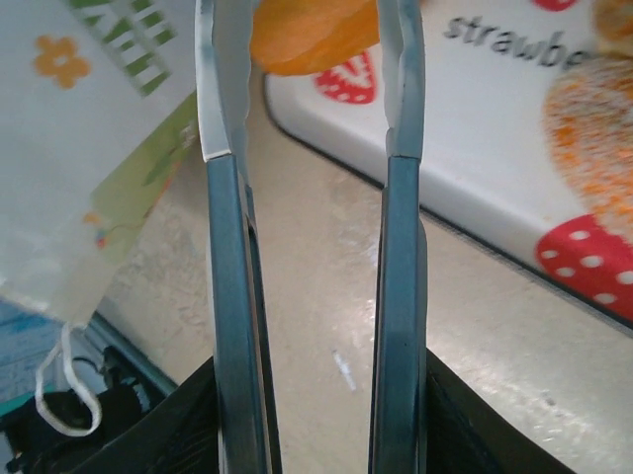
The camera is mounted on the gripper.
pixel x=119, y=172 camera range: 23 cm.
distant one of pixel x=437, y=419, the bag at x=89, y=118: The bag at x=89, y=118.
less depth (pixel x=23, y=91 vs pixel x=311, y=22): Pixel x=23, y=91.
